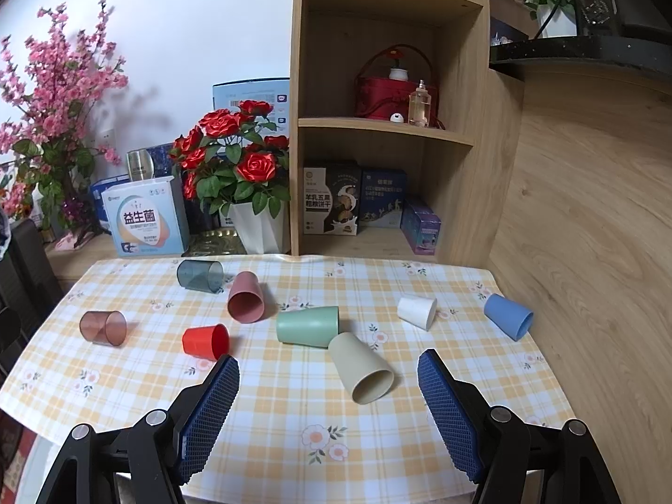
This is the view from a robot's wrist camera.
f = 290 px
Using a heat-style depth colormap where near is light and far is dark, would the beige cup at (365, 375) or the pink cup at (246, 305) be the darker patch? Pick the pink cup at (246, 305) or the beige cup at (365, 375).
1) the beige cup
2) the pink cup
Answer: 2)
To drag the red cup at (209, 343) away from the beige cup at (365, 375), should I pull it leftward in the picture?
1) yes
2) no
Answer: 1)
To group a napkin with the red cup at (209, 343), which side of the photo, left or right, should it be placed on?
1) left
2) right
Answer: 1)
